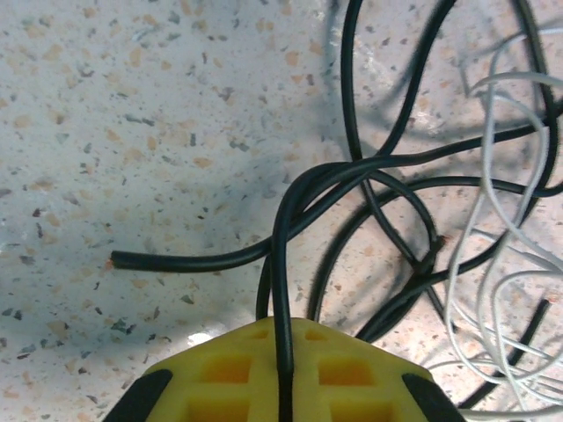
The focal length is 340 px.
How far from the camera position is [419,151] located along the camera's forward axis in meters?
0.11

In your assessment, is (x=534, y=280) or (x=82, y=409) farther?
(x=534, y=280)

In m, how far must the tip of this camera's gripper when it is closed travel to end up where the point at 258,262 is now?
0.02

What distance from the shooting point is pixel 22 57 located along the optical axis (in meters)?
0.07

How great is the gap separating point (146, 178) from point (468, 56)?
0.10 metres

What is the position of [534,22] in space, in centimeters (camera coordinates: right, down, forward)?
(8.1, -6.0, 10.9)

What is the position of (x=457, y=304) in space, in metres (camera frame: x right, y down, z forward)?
(0.070, 0.037, 0.134)

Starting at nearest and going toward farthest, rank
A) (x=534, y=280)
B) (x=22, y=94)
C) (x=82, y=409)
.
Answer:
(x=22, y=94)
(x=82, y=409)
(x=534, y=280)

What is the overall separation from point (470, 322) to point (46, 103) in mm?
158

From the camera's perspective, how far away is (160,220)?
0.09 meters

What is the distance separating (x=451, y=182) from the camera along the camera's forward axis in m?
0.11

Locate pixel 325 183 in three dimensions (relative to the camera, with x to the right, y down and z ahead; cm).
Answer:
(1.0, -0.6, 7.8)

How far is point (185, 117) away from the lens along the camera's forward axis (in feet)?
0.27

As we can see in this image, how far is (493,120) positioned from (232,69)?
9.2 cm

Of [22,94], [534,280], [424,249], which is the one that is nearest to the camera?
[22,94]

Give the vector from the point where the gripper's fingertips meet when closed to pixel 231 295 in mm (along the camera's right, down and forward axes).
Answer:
(-16, -10, 5)

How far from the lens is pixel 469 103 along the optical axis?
0.11 m

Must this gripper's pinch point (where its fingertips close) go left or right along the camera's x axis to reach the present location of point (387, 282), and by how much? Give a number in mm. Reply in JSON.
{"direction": "right", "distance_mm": 35}

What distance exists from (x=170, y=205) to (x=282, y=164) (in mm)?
31

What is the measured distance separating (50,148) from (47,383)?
0.06 meters

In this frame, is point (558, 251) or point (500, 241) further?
point (558, 251)

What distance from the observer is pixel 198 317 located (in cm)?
9.6

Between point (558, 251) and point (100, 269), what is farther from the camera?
point (558, 251)

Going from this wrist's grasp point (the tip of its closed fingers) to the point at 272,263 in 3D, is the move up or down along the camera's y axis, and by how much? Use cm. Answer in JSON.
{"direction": "up", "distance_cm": 2.4}

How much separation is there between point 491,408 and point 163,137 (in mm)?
189

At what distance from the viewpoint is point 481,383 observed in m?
0.15

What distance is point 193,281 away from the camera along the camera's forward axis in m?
0.09
